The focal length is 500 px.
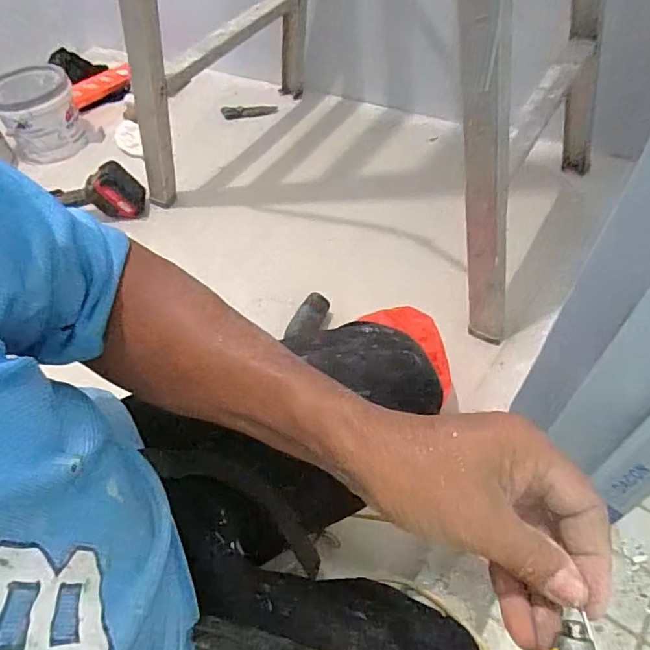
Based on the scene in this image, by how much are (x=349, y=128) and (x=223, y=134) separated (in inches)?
14.47

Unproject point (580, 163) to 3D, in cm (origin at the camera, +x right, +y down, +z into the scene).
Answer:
(58.7, -37.0, 115.1)

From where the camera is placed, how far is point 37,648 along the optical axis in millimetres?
216

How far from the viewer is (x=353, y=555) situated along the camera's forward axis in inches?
27.42

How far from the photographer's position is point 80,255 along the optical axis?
309 millimetres

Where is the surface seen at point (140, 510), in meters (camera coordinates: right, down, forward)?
(-0.121, 0.121, 0.328)

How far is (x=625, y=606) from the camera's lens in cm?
64.0

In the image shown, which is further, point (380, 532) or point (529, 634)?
point (380, 532)

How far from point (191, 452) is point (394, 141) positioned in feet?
3.657

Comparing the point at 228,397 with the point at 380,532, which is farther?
the point at 380,532

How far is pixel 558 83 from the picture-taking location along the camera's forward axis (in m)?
0.829

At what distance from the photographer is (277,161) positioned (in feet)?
4.214

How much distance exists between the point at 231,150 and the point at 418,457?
1.387 meters

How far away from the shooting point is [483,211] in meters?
0.730

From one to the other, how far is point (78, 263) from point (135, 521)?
0.543 ft

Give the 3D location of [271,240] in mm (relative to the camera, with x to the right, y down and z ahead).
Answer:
(-122, -192, 1141)

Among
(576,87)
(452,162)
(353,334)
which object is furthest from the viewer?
(452,162)

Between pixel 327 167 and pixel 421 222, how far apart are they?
30.7cm

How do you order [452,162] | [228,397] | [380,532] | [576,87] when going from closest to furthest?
[228,397], [380,532], [576,87], [452,162]

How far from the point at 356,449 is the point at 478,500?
66 millimetres

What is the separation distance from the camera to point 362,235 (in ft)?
3.705

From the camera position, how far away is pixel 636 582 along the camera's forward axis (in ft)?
2.149

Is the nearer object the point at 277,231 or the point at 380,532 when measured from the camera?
the point at 380,532
